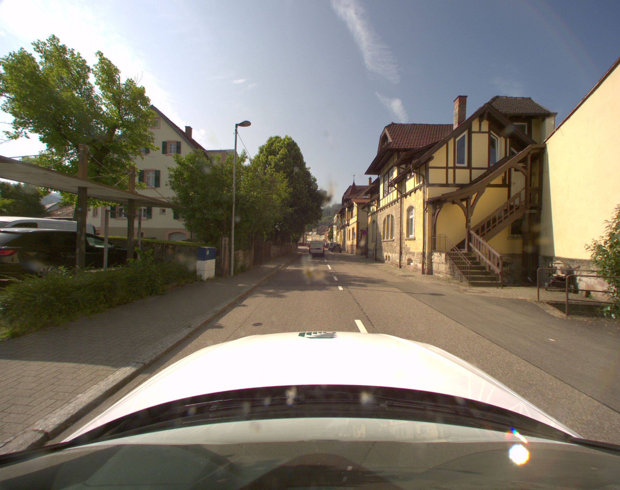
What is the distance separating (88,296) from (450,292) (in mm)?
9089

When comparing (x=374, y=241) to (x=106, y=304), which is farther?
(x=374, y=241)

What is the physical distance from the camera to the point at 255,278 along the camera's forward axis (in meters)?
9.26

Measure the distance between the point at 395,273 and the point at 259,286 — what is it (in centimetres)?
780

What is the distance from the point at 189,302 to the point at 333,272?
7515 mm

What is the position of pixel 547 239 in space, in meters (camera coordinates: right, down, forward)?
(10.07, -0.18, 10.00)

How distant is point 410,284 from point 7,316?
33.2ft

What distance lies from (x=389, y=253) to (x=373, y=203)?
740 cm

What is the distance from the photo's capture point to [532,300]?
251 inches

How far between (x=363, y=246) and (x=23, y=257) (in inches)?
1157

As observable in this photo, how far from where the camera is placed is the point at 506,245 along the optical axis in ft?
38.8

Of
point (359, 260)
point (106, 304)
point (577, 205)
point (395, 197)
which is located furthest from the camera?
point (359, 260)

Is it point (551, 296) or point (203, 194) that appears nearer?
point (551, 296)

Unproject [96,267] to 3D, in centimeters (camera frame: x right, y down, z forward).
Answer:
(-502, 55, 534)

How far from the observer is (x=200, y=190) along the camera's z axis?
9.07m

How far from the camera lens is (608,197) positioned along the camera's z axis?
628 cm

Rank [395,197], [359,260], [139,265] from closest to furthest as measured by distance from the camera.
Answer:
[139,265], [395,197], [359,260]

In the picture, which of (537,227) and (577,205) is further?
(537,227)

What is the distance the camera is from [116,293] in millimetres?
4919

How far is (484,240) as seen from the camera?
422 inches

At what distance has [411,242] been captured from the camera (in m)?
13.9

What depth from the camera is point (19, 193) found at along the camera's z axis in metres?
38.6

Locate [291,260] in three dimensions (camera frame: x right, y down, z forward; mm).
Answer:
(-1952, 1377, 19646)
